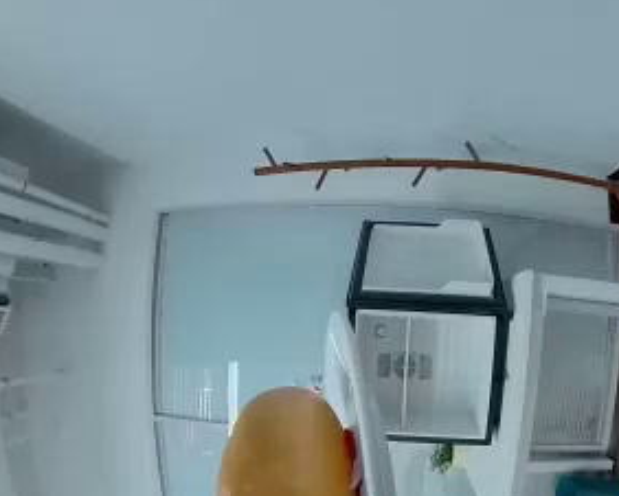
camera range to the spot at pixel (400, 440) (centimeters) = 80.9
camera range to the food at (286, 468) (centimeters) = 10.6
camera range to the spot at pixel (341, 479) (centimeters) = 10.1
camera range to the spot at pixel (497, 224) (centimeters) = 134.6
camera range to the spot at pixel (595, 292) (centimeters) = 68.4
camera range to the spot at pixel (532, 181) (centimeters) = 133.3
